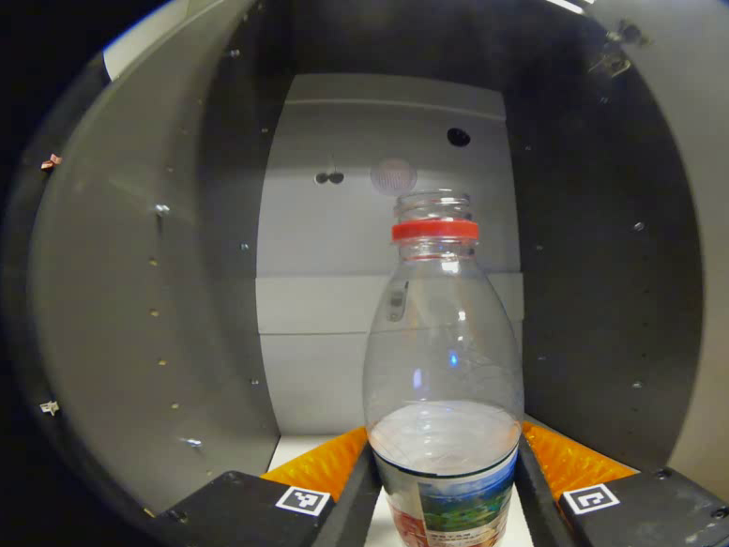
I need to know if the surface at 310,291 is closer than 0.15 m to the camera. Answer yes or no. No
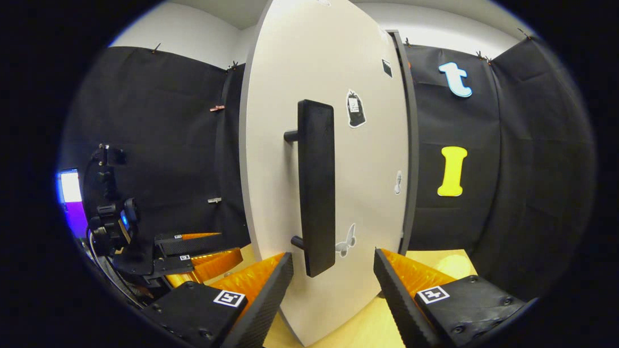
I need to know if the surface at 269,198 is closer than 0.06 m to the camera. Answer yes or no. No
